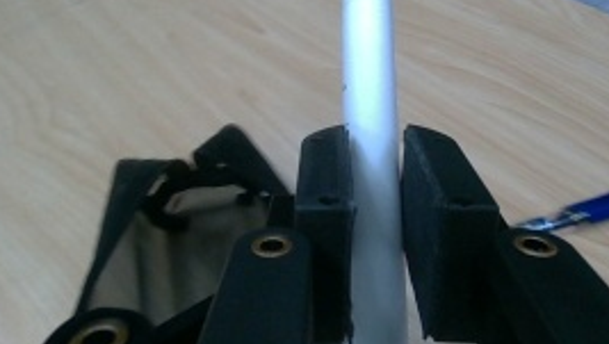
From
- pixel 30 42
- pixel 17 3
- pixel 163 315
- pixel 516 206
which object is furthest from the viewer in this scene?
pixel 17 3

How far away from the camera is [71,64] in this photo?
0.374 metres

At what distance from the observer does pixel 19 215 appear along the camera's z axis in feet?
0.979

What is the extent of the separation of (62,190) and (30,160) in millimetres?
37

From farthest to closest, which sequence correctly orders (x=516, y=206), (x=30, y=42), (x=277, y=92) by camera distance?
(x=30, y=42)
(x=277, y=92)
(x=516, y=206)

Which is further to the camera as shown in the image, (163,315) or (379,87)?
(163,315)

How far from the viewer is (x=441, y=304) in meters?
0.075

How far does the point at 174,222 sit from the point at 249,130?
7.9 cm

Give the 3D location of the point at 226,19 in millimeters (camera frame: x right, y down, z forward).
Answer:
(-62, -123, 395)

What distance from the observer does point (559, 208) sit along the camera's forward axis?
27.5 cm

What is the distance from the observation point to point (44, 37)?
396mm

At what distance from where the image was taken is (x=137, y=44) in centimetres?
38.4

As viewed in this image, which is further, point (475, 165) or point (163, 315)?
point (475, 165)

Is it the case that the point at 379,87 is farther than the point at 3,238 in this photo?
No

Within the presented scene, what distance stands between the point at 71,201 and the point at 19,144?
0.067 meters

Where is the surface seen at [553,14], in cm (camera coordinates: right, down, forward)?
(19.5, -12.3, 37.3)

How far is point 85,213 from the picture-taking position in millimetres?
296

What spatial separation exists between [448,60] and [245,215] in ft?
0.608

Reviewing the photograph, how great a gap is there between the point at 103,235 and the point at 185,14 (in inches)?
9.81

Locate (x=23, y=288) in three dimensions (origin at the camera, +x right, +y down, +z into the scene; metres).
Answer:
(-0.148, 0.061, 0.271)

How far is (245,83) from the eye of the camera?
0.351 metres

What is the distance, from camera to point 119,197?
221 millimetres

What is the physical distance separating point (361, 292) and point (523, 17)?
0.359 metres
